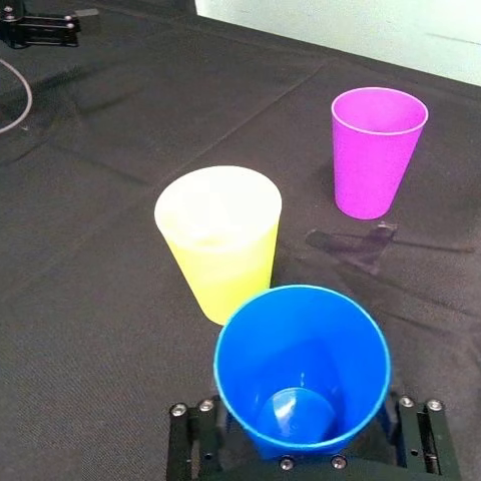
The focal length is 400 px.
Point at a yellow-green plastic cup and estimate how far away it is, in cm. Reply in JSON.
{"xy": [218, 212], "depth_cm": 23.1}
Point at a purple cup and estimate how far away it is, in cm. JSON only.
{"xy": [377, 120], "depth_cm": 29.7}
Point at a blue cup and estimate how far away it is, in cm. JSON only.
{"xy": [301, 363], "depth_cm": 18.5}
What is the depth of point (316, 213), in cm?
31.5
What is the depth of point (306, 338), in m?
0.178
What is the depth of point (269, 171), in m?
0.354
